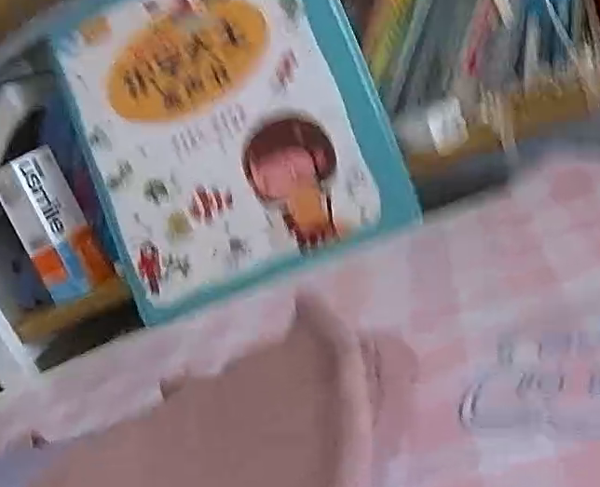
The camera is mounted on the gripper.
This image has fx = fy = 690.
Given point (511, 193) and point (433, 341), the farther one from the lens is point (511, 193).
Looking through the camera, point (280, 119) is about 528 mm away.
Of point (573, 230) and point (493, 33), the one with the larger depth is point (493, 33).
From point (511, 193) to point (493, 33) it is 167 mm.
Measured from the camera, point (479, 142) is 503 mm away.
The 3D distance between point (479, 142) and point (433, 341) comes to 246 mm.
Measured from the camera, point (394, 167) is 506 mm away.
